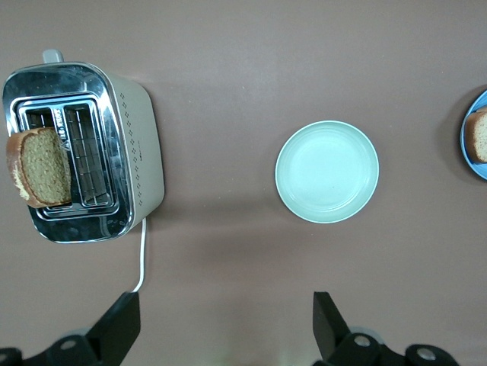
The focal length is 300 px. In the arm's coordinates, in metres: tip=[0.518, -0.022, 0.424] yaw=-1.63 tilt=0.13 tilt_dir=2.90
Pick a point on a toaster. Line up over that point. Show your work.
Toaster: pixel (99, 110)
Going straight down, the gripper lands at: (245, 171)
Offset right in the image ~ -0.190 m
Offset up in the image ~ 0.115 m
Image right, in the arm's axes = (cos(yaw), sin(yaw)) = (cos(-1.63), sin(-1.63)) = (-0.059, -0.998)
Image up, in the arm's axes = (-sin(yaw), cos(yaw)) = (0.998, -0.059)
Move = offset right * image right + offset up * image up = -0.190 * (-0.059, -0.998) + 0.115 * (0.998, -0.059) = (0.126, 0.183) m
New position = tip + move = (0.518, -0.022) + (0.126, 0.183) = (0.644, 0.161) m
Length of the move = sqrt(0.126**2 + 0.183**2) = 0.222 m
Lined up to begin with (within 0.02 m)? 0.222 >= 0.02, so no
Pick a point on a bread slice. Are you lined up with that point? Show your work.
Bread slice: pixel (38, 164)
Going straight down, the gripper lands at: (245, 171)
Offset right in the image ~ -0.264 m
Offset up in the image ~ 0.048 m
Image right, in the arm's axes = (cos(yaw), sin(yaw)) = (cos(-1.63), sin(-1.63)) = (-0.059, -0.998)
Image up, in the arm's axes = (-sin(yaw), cos(yaw)) = (0.998, -0.059)
Move = offset right * image right + offset up * image up = -0.264 * (-0.059, -0.998) + 0.048 * (0.998, -0.059) = (0.063, 0.261) m
New position = tip + move = (0.518, -0.022) + (0.063, 0.261) = (0.581, 0.239) m
Length of the move = sqrt(0.063**2 + 0.261**2) = 0.268 m
Lined up (within 0.02 m)? 0.268 >= 0.02, so no
